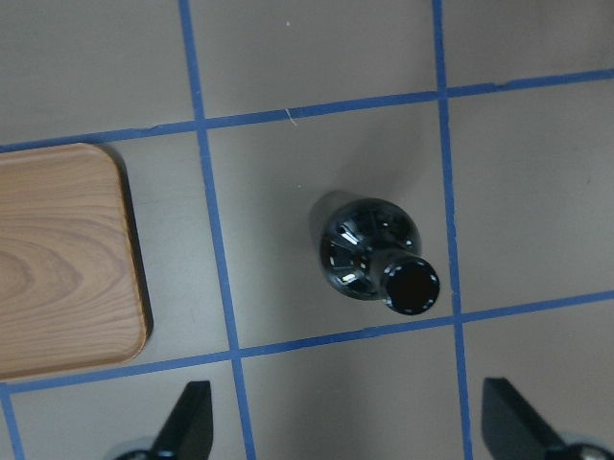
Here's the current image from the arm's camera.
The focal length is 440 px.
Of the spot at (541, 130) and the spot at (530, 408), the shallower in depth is the spot at (530, 408).
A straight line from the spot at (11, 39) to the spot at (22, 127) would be 7.9 cm long.
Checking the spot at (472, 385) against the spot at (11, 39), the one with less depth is the spot at (11, 39).
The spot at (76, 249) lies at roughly 43.3 cm from the camera.
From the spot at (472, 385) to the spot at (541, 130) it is 28.0 cm.
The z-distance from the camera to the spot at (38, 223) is 42.7 cm.
